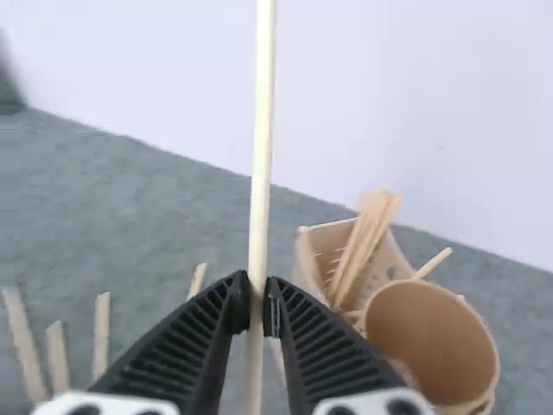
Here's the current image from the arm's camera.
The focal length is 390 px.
Find the depth of the point at (169, 134). Reply in plain English.
Answer: The depth of the point at (169, 134) is 54.4 cm.
Pick the farther one: the point at (295, 359) or the point at (371, 141). Reply in plain English.
Answer: For the point at (295, 359) versus the point at (371, 141), the deeper object is the point at (371, 141).
Please report the distance between the lens and the point at (82, 34). Reply in plain English.
Answer: By my estimate, the point at (82, 34) is 47.0 cm from the camera.
